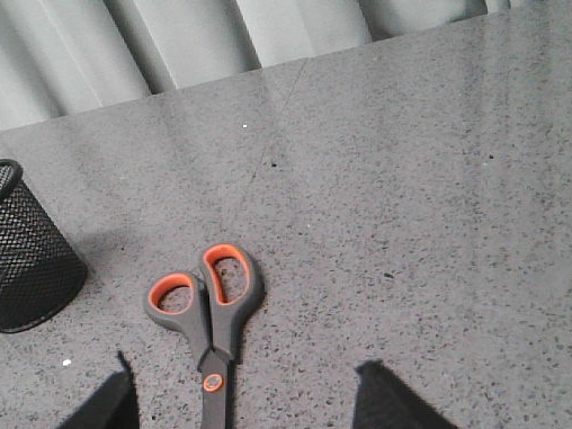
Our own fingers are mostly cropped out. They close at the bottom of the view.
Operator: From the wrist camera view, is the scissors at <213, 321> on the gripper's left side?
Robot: yep
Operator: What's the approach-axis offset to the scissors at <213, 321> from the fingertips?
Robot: approximately 19.6 cm
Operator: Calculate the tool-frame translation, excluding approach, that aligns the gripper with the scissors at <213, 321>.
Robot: left 2.0 cm and down 7.9 cm
